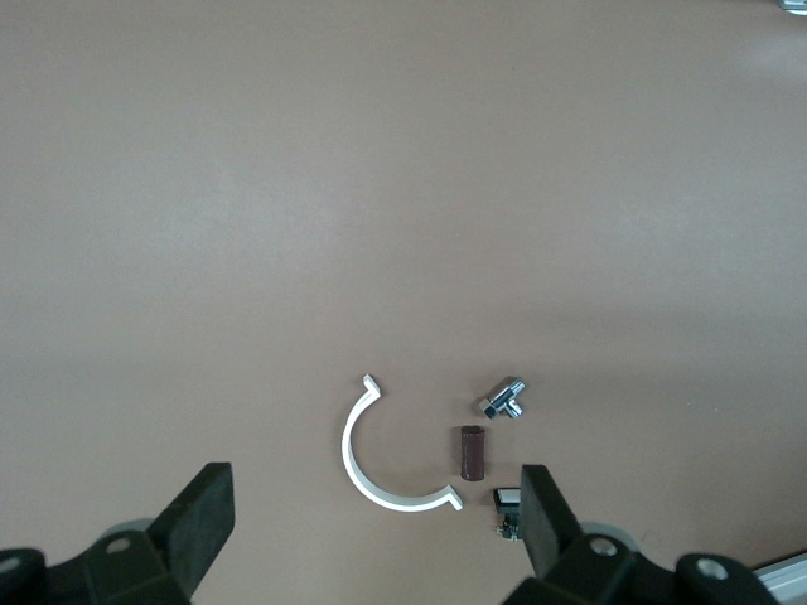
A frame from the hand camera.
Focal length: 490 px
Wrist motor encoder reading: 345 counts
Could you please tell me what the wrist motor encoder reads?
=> 345 counts.
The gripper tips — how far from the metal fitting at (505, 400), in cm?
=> about 44.8 centimeters
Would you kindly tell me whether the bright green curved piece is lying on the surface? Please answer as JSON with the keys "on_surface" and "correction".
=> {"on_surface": true, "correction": "The curved piece is white, not bright green."}
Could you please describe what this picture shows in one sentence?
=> A robot gripper's dark fingers frame the bottom of a view of a plain beige-grey surface, on which lie a white curved piece, a shiny metal tee-shaped fitting, a dark brown cylinder and a partly hidden dark and metallic item.
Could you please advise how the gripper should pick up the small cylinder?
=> Gently, gripping across its sides.
